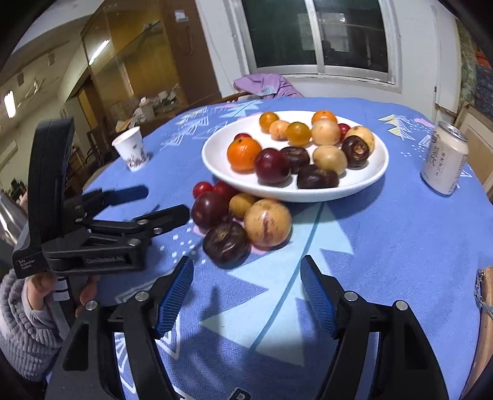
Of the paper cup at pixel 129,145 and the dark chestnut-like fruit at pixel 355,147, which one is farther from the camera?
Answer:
The paper cup.
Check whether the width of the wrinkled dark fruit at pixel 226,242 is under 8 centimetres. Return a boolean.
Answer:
True
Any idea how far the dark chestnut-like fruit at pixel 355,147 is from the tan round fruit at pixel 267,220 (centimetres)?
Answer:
About 14.9 centimetres.
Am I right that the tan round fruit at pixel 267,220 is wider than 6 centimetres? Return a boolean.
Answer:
False
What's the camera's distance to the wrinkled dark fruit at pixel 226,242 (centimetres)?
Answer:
About 15.9 centimetres.
